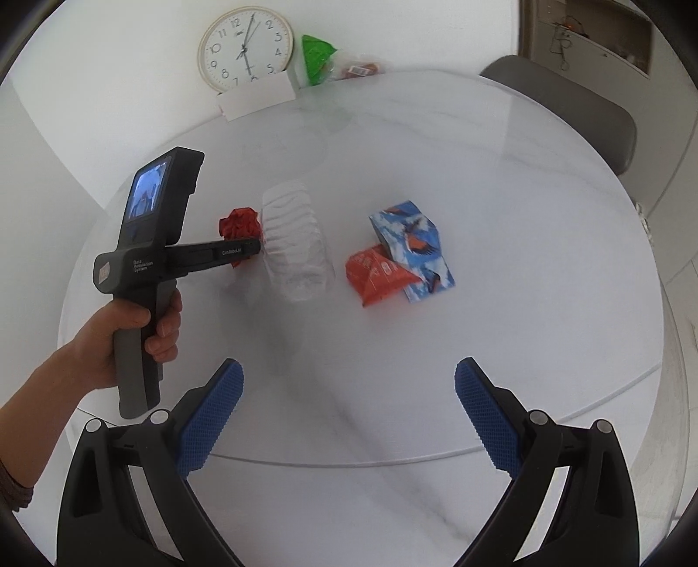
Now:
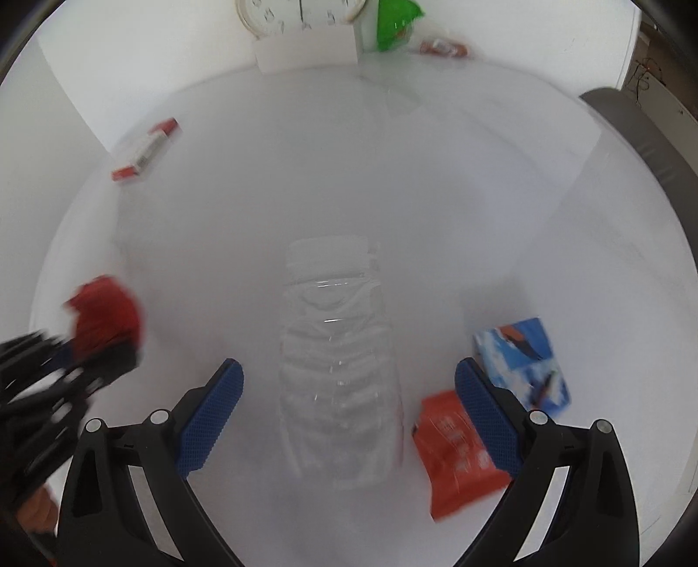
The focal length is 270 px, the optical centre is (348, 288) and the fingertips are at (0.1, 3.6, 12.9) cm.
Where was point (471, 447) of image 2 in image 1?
[376, 263]
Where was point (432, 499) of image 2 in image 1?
[364, 304]
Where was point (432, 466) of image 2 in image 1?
[360, 287]
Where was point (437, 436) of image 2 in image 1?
[358, 267]
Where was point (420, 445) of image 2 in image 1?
[350, 277]
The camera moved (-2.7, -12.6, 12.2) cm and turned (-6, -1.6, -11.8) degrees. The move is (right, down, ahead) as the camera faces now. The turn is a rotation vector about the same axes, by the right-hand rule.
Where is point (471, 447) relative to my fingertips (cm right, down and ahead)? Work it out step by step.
Match in image 1: (376, 263)
Lens distortion: too large to triangulate
Estimated depth ~ 11.4 cm
Right of the camera ~ 6.6 cm
Down from the camera ~ 8.5 cm
From the fingertips = (right, down, depth) - fingertips = (6.6, 8.5, 11.4) - (0.1, 3.6, 12.9) = (6.5, 4.9, -1.5) cm
Between the fingers? no
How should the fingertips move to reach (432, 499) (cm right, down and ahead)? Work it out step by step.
Match in image 1: (364, 304)
Lens distortion: too large to triangulate
Estimated depth ~ 11.2 cm
Right of the camera ~ 4.8 cm
Down from the camera ~ 12.0 cm
From the fingertips = (right, down, depth) - fingertips = (4.8, 12.0, 11.2) - (0.1, 3.6, 12.9) = (4.7, 8.4, -1.7) cm
Between the fingers? no
